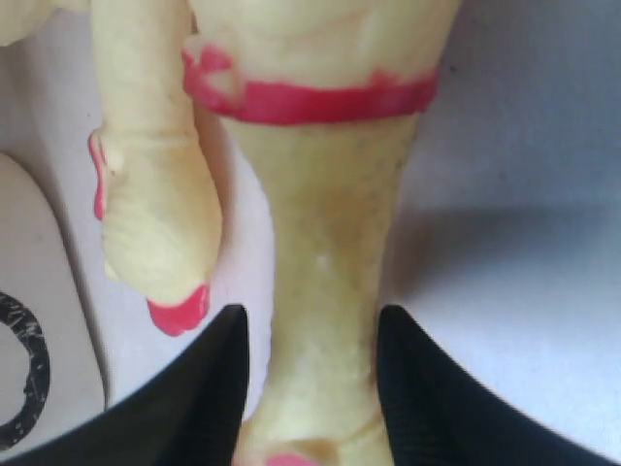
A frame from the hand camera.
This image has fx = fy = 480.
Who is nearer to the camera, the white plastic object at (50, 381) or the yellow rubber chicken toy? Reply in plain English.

Of the yellow rubber chicken toy and the white plastic object at (50, 381), the one nearer the lens is the yellow rubber chicken toy.

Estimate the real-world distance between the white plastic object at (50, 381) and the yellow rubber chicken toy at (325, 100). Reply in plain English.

The distance of the white plastic object at (50, 381) from the yellow rubber chicken toy at (325, 100) is about 18.9 cm.

